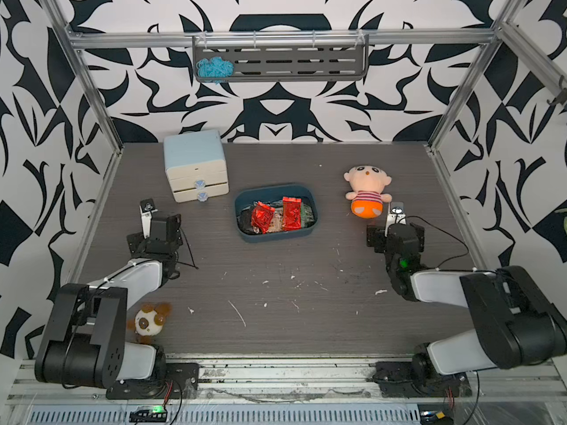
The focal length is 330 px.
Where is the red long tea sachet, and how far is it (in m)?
(291, 207), 0.993 m
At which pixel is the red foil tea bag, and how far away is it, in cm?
(262, 215), 94.6 cm
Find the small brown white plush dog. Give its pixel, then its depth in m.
(148, 322), 0.802 m
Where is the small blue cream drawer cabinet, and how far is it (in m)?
(195, 165), 0.967 m
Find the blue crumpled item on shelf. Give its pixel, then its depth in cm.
(216, 68), 92.0 cm
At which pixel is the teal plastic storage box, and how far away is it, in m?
(245, 197), 1.012 m
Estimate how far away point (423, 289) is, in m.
0.650
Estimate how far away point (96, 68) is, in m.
1.024
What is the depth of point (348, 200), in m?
1.023
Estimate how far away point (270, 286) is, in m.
0.898
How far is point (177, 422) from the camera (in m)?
0.708
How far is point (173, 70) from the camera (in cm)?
102.1
